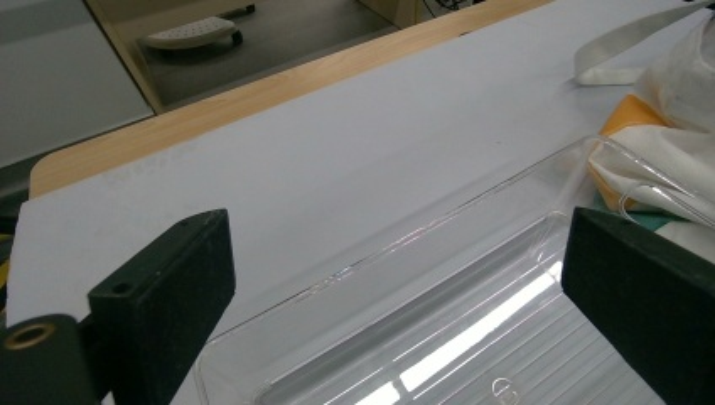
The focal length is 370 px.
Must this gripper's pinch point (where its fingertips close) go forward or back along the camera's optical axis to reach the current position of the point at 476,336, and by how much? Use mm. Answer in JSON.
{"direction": "forward", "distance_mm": 113}

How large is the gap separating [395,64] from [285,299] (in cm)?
30.7

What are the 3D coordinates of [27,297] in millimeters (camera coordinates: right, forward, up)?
(-243, 268, -70)

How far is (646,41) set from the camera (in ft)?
1.40

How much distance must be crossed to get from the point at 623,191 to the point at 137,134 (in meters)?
0.46

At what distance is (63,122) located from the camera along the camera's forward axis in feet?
3.92

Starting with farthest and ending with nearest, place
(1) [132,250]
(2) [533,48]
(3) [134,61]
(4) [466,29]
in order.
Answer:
(3) [134,61] > (4) [466,29] > (2) [533,48] > (1) [132,250]

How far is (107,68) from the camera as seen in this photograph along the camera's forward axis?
1.16 meters

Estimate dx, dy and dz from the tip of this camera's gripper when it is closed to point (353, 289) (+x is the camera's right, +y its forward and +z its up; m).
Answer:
(-0.013, 0.140, -0.053)

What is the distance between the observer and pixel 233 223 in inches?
11.78

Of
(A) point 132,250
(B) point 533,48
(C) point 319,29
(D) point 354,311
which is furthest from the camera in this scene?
(C) point 319,29

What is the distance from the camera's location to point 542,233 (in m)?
0.27

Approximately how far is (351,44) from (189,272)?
1762 millimetres

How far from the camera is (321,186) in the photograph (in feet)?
1.04

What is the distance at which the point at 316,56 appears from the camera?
1.62 metres

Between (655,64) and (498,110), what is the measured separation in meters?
0.12

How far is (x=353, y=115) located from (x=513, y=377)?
0.27 m

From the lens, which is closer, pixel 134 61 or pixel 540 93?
pixel 540 93

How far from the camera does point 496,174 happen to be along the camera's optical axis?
1.021ft

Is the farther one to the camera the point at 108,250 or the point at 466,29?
the point at 466,29

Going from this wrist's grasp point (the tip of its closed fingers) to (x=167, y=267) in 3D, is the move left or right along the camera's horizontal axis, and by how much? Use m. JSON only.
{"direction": "left", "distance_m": 0.045}

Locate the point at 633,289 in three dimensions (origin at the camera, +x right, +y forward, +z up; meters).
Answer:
(0.056, 0.073, -0.018)

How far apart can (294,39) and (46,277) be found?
1687 mm

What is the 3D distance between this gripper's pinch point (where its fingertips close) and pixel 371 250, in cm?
16.2

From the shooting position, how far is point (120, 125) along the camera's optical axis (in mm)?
1293

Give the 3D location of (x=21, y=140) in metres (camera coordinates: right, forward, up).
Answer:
(-1.087, 1.171, 0.198)

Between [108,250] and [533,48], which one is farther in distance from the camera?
[533,48]
